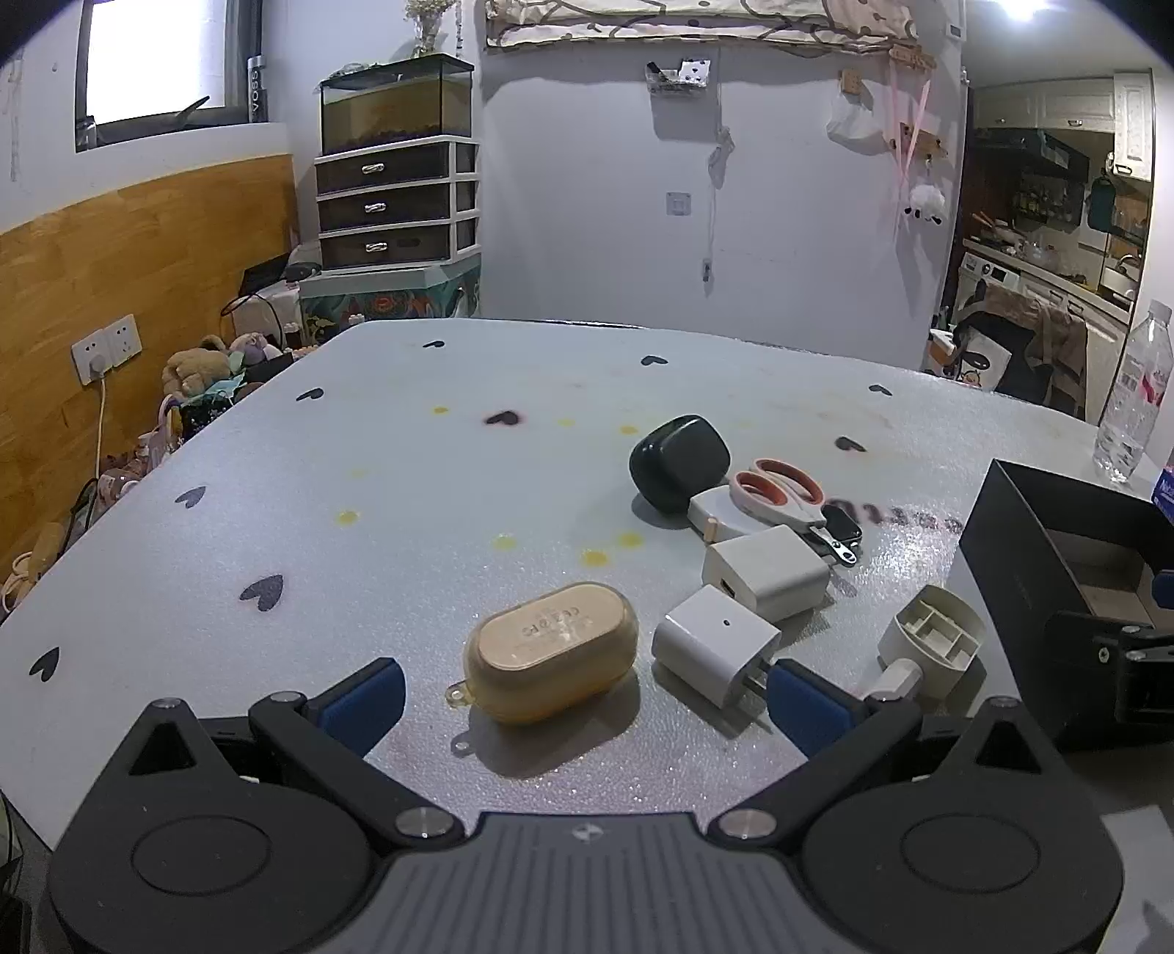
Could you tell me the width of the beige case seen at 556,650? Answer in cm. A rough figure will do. 4 centimeters, roughly.
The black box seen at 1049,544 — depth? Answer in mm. Somewhere near 205 millimeters.
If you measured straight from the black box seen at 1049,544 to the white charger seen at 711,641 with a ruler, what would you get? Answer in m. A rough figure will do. The distance is about 0.19 meters.
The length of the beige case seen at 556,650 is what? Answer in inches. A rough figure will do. I make the beige case seen at 556,650 about 3 inches.
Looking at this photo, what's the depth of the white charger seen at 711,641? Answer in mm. Around 220 millimeters.
